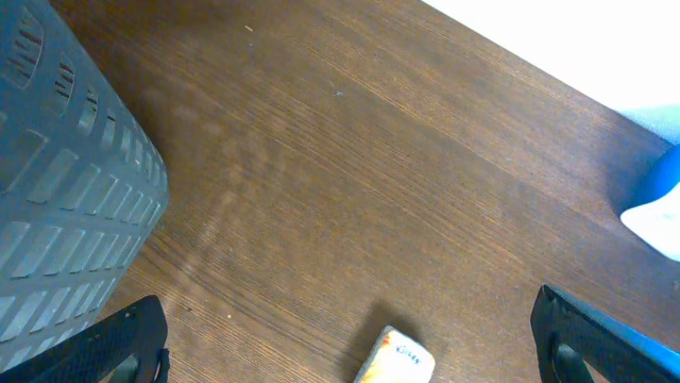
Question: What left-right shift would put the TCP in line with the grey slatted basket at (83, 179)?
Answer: Left: 135 millimetres.

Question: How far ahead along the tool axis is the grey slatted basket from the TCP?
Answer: 93 millimetres.

